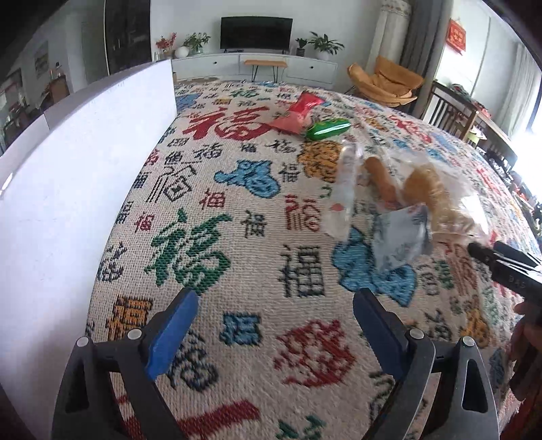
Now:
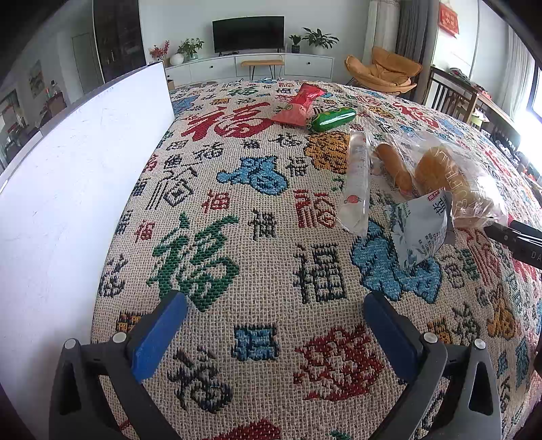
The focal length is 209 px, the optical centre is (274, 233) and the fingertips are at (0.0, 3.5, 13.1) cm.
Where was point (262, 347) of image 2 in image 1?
[247, 333]
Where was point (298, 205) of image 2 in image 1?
[288, 209]
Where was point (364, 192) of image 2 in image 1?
[349, 201]
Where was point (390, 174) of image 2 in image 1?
[377, 186]
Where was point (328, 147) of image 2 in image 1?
[321, 156]
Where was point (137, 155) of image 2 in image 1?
[139, 150]
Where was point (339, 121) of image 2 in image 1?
[334, 131]
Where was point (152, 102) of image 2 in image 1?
[157, 99]
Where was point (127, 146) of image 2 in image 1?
[132, 141]
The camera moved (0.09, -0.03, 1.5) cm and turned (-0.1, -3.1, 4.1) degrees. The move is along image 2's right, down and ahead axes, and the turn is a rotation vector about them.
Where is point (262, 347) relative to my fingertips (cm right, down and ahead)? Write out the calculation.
Same point in image 1: (247, 333)
Lens distortion: too large to triangulate
Depth ≈ 9.6 cm
Right of the camera ≈ -0.6 cm
Down from the camera ≈ 5.9 cm
Offset = (right, down, depth) − fingertips = (-0.6, 5.9, 9.6) − (0.0, 3.5, 13.1) = (-0.6, 2.4, -3.5) cm
Between the fingers? maybe
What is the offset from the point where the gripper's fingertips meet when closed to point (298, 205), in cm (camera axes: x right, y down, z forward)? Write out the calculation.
Same point in image 1: (288, 209)
Lens distortion: small
With the camera's turn undone = (288, 209) rotated by (0.1, 3.1, -4.1) degrees = (298, 207)
Disparity in y = 207 − 205 = 2 px, too small to triangulate
Depth ≈ 15.5 cm
Right of the camera = (x − centre x) × depth ÷ focal length = (298 − 274) × 15.5 ÷ 209 = 1.8 cm
Down from the camera = (y − centre y) × depth ÷ focal length = (205 − 233) × 15.5 ÷ 209 = -2.1 cm
Offset = (right, down, depth) − fingertips = (1.8, -2.1, 15.5) − (0.0, 3.5, 13.1) = (1.8, -5.6, 2.4) cm
Between the fingers? no
